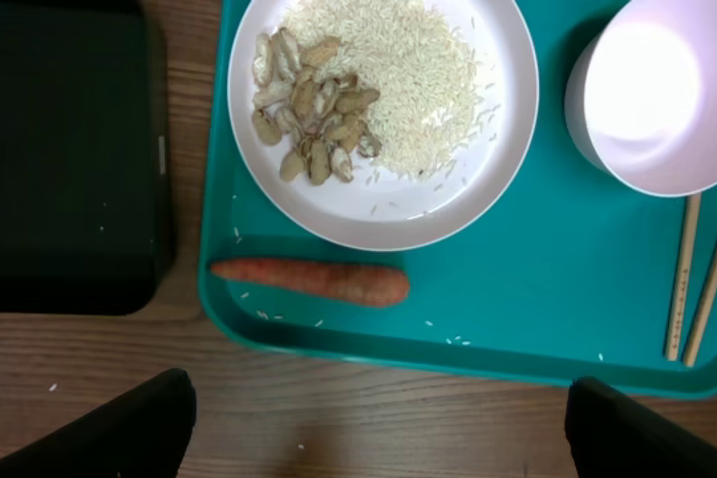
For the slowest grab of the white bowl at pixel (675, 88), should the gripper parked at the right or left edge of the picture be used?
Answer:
Left.
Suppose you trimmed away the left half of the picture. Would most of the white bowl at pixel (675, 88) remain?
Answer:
Yes.
